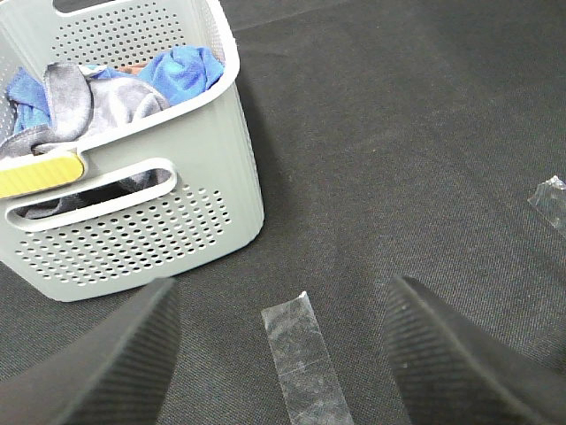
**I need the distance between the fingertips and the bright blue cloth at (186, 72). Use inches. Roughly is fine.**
Approximately 17 in.

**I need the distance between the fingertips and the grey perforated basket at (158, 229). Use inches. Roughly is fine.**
Approximately 11 in.

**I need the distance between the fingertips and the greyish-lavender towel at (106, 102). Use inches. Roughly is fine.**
Approximately 17 in.

